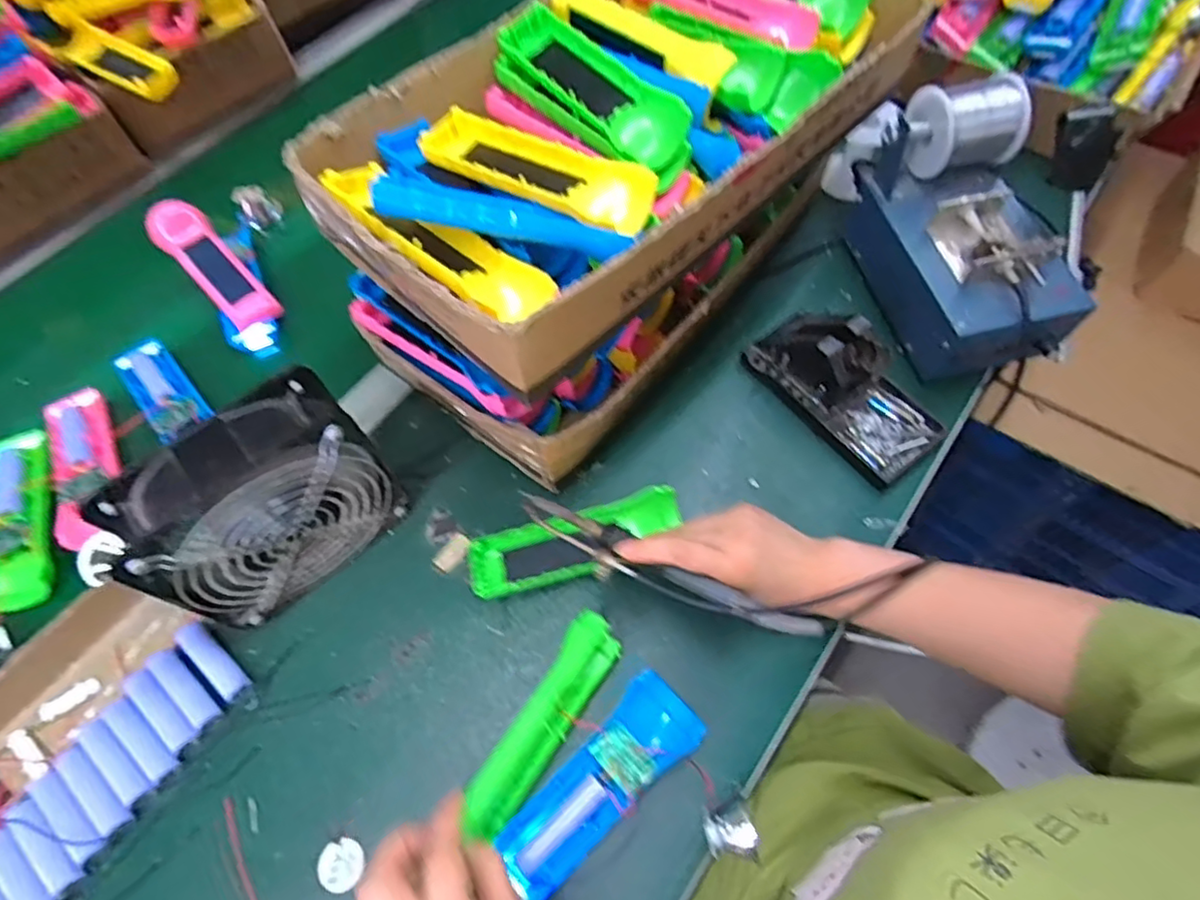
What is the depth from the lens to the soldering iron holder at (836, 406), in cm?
49.6
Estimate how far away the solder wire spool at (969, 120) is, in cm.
50.9
